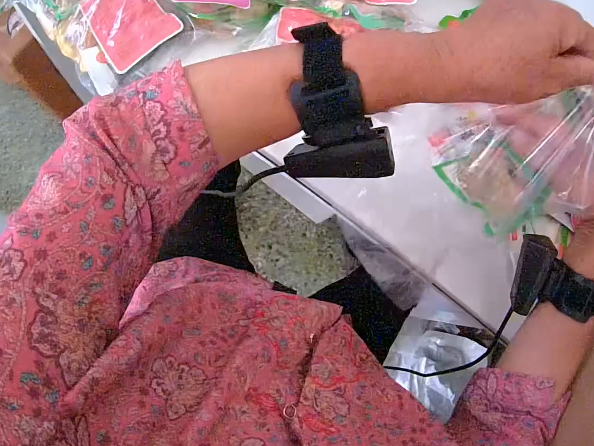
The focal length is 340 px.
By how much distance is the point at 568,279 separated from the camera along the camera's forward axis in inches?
8.36

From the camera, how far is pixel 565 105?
0.162 m

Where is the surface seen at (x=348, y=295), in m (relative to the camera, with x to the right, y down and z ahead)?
(0.088, 0.124, 0.562)

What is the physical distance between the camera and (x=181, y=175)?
0.186 meters

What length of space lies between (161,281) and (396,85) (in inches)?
14.02

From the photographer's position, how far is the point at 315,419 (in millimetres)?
228

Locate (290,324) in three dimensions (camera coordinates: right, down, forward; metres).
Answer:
(-0.006, 0.092, 0.294)

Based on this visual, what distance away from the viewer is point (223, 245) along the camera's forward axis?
553 mm

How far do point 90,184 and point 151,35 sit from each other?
0.209 metres

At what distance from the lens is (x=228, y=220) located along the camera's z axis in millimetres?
559

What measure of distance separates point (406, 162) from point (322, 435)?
0.777ft

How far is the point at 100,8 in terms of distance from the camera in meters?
0.258

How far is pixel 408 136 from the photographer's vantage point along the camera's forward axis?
0.286 metres

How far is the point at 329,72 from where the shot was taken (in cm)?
15.8

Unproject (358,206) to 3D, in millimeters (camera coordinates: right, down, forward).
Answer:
(55, -15, 296)
